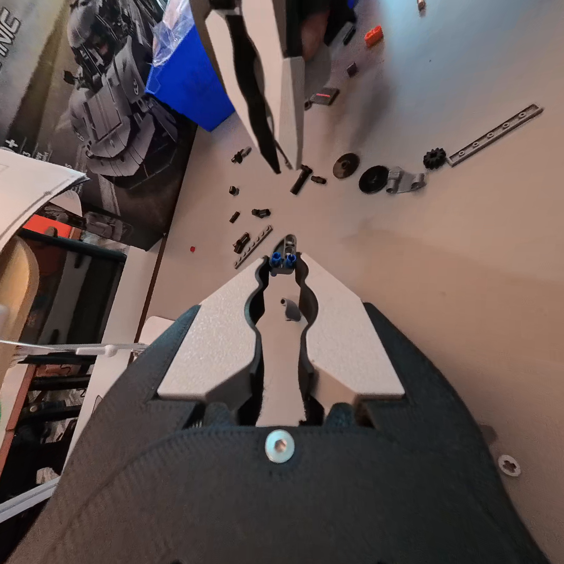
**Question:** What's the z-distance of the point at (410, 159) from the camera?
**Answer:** Depth: 7.1 inches.

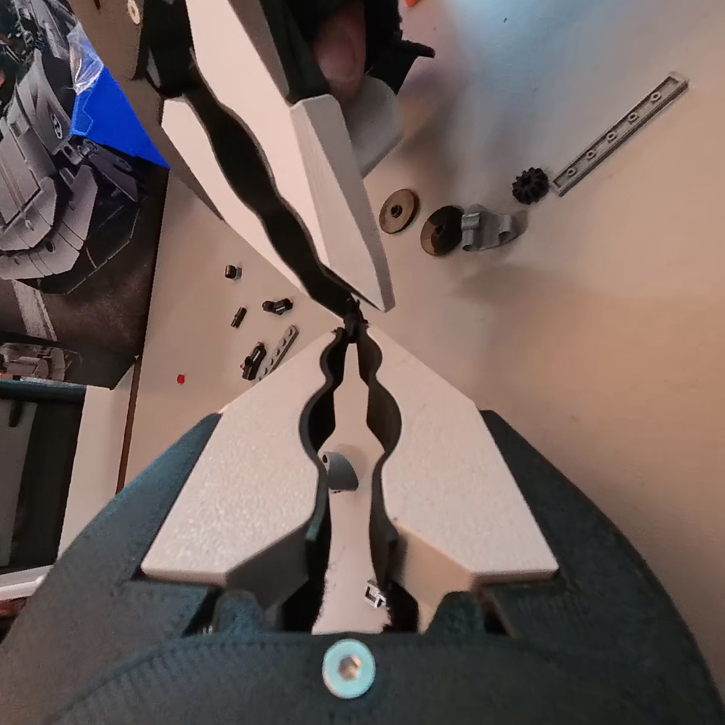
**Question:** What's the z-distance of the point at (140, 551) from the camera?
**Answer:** Depth: 2.5 inches.

